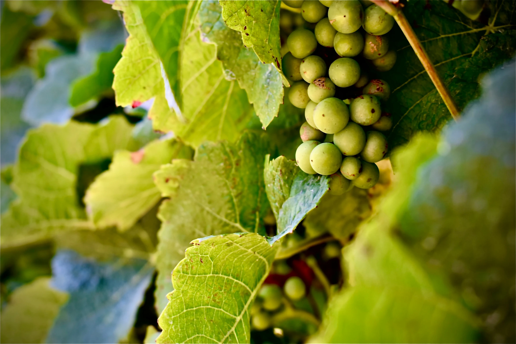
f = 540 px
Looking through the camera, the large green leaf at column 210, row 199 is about 255 mm away.
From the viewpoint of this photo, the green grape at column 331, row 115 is 198 mm away.
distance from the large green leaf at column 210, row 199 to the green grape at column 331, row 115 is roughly 82 mm
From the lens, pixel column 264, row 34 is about 205 mm away.
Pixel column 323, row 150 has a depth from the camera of 200 mm.
